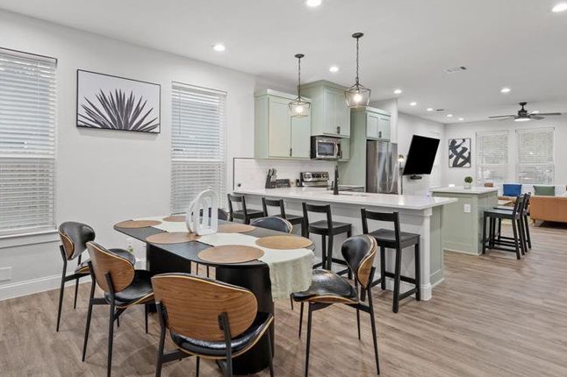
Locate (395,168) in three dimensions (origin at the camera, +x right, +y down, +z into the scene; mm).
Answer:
(2328, -427, 7385)

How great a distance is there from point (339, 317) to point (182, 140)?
2.92 m

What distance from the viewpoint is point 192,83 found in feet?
15.1

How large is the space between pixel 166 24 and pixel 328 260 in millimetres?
2987

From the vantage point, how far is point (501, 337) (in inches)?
107

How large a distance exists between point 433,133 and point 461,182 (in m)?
1.84

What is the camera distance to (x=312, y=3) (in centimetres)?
304

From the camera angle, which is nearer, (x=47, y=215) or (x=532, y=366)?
(x=532, y=366)

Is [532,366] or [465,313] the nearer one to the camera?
[532,366]

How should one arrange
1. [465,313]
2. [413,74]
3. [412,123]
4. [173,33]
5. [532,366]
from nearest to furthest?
[532,366]
[465,313]
[173,33]
[413,74]
[412,123]

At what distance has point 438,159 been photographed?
11.2 meters

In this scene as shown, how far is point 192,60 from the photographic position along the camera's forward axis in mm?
4583

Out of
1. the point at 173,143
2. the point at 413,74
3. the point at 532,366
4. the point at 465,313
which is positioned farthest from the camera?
the point at 413,74

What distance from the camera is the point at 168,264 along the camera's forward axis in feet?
9.45

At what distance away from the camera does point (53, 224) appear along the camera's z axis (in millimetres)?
3560

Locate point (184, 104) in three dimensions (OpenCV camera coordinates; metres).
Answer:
(-1.32, -1.12, 4.57)

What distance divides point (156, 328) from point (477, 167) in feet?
35.5

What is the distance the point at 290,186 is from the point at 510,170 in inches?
307

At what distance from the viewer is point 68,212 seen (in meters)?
3.63

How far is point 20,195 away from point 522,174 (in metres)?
11.5

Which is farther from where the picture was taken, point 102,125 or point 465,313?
point 102,125

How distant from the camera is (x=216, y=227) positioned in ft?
8.60

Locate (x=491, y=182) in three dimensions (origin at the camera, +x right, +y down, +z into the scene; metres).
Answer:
(5.64, -0.18, 9.71)
